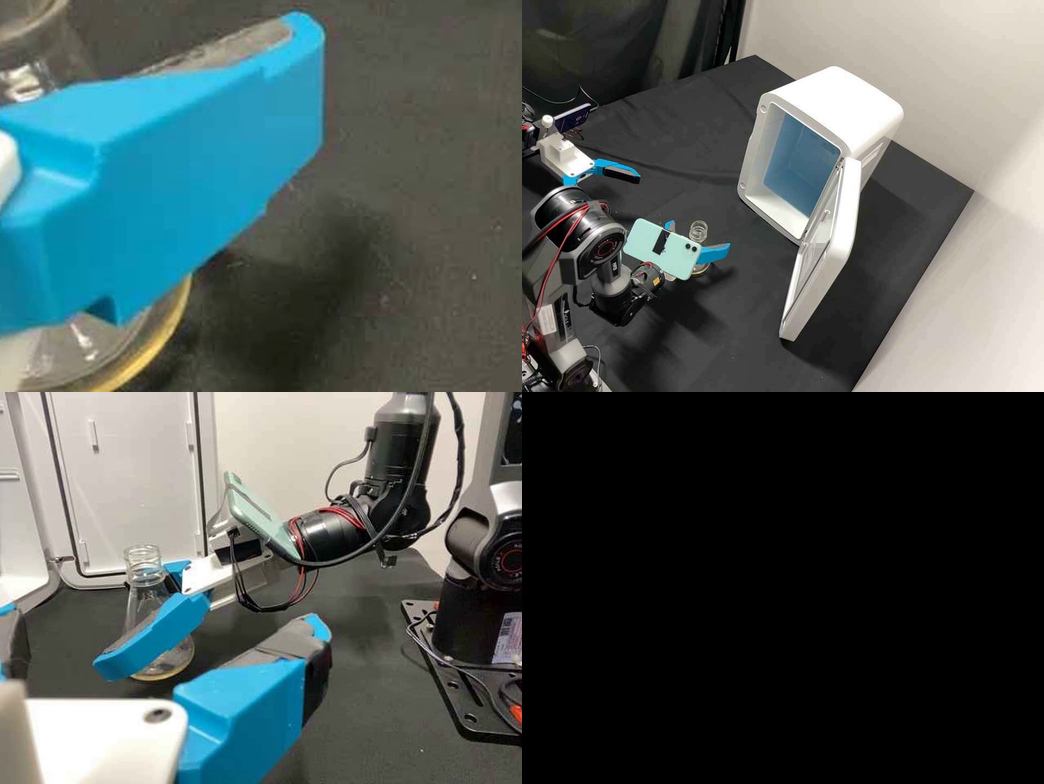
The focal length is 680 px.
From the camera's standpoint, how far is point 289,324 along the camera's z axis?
208 millimetres

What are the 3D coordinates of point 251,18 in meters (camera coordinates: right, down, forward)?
(-0.004, -0.079, 0.300)

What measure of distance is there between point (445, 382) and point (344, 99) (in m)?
0.119

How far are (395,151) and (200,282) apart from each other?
0.303 ft

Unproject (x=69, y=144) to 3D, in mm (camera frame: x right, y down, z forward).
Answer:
(-23, -6, 84)

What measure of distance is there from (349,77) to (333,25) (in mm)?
34

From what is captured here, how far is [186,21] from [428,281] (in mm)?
154

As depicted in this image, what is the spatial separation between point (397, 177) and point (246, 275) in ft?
0.228

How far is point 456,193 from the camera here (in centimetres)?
24.4

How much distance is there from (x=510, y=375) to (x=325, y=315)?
0.186 ft

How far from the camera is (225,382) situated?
0.641ft

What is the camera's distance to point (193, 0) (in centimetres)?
30.4

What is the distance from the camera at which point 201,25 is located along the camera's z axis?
0.294 metres

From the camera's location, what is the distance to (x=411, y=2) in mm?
315

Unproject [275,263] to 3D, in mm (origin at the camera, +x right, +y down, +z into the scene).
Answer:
(5, 22, 220)

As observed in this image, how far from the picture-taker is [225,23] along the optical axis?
0.971 ft

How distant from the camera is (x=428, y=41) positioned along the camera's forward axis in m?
0.298

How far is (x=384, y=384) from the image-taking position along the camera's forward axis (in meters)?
0.198

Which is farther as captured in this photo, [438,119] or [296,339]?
[438,119]
